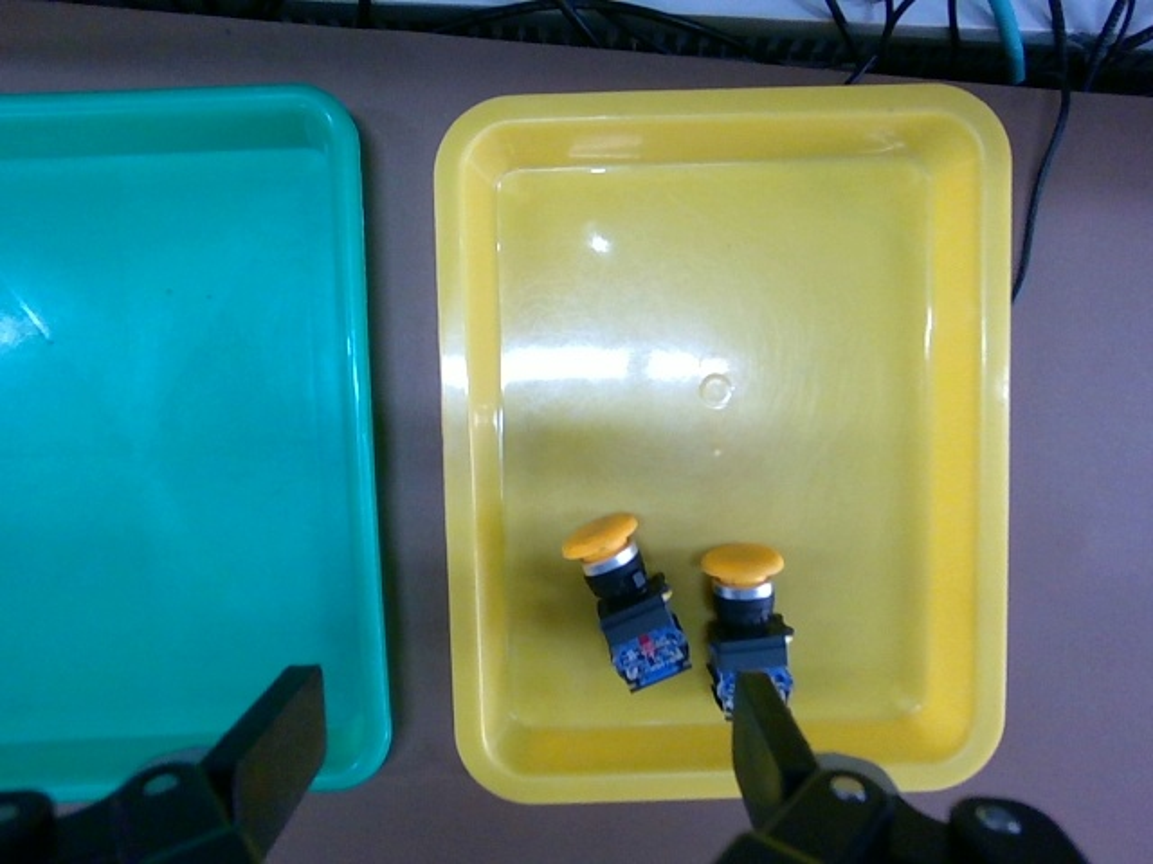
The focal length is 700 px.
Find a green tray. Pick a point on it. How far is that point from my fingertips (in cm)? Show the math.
Where the fingertips would meet: at (535, 688), depth ≈ 16.4 cm
Green tray: at (108, 722), depth ≈ 35.5 cm
Forward = object depth − fingertip depth = 35.5 − 16.4 = 19.1 cm
Right of the fingertips ≈ -23.2 cm
Down from the fingertips ≈ 8.9 cm
Distance = √(forward² + right² + down²) = √(19.1² + (-23.2)² + 8.9²) = 31.3 cm
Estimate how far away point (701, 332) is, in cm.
34.6
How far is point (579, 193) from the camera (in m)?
0.342
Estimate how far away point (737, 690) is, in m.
0.137
